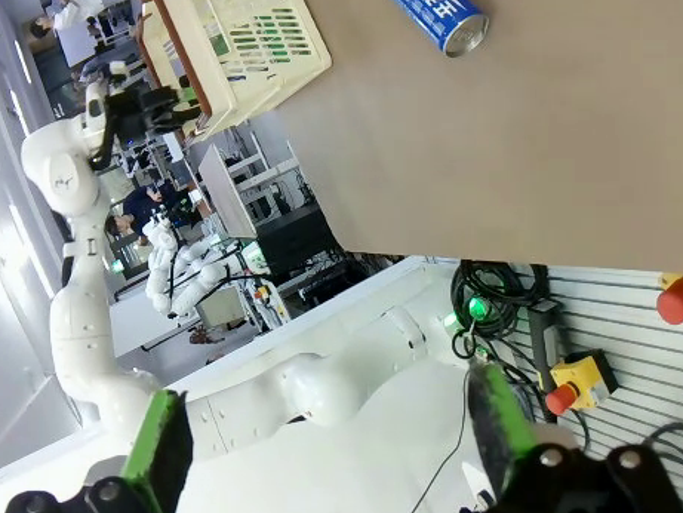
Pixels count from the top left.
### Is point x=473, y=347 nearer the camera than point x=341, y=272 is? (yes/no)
Yes

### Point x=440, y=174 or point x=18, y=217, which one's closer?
Point x=440, y=174.

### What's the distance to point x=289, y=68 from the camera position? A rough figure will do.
Roughly 0.7 m from the viewpoint.

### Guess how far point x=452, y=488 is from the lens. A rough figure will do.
Looks like 1.9 m.

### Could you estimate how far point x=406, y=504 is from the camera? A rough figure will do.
Point x=406, y=504 sits about 1.9 m away.

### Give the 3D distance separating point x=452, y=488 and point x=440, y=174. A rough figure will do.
approx 1.6 m

